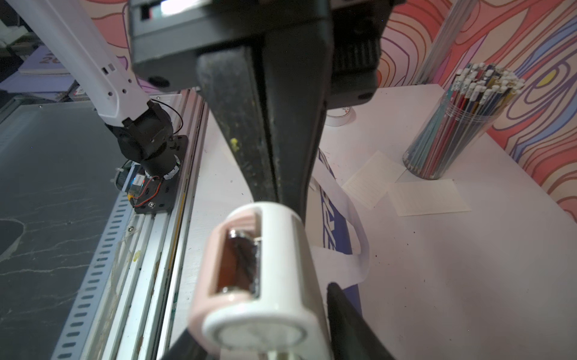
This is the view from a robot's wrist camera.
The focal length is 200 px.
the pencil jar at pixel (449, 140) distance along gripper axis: 28.7 centimeters
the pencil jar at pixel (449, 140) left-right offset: 29.9 centimeters to the right
